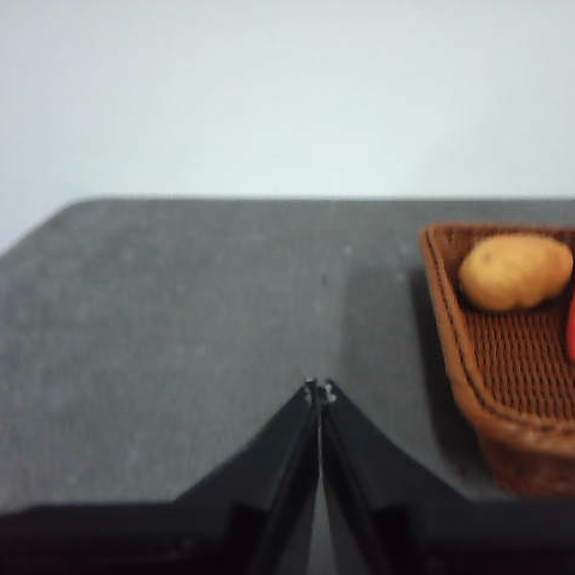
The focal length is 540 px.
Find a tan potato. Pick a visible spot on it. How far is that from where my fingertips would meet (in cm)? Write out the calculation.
Where the fingertips would meet: at (323, 418), depth ≈ 12.3 cm
Tan potato: at (510, 270), depth ≈ 41.2 cm
Ahead = object depth - fingertip depth = 41.2 - 12.3 = 28.9 cm
Right of the fingertips ≈ 14.4 cm
Down from the fingertips ≈ -4.3 cm
Straight-line distance = √(ahead² + right² + down²) = √(28.9² + 14.4² + (-4.3)²) = 32.6 cm
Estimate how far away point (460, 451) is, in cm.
31.0
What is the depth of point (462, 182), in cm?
71.8
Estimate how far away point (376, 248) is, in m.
0.574
